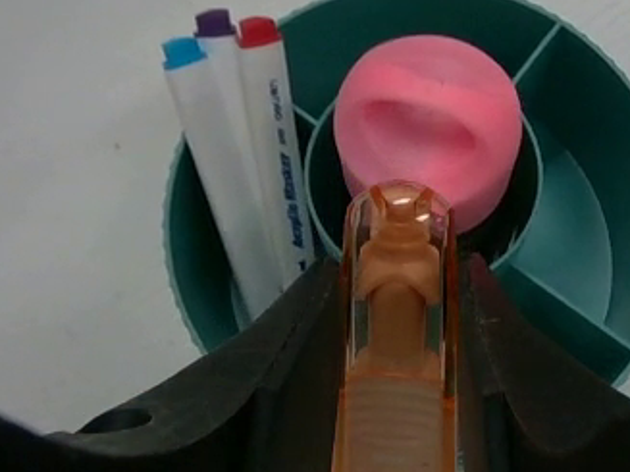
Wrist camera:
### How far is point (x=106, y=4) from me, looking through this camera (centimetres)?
35.9

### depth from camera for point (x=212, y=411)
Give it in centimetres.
8.1

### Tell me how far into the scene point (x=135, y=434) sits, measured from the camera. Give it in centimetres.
7.1

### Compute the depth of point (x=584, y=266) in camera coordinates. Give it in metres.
0.270

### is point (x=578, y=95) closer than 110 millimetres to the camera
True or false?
false

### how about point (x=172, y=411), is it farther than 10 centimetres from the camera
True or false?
false

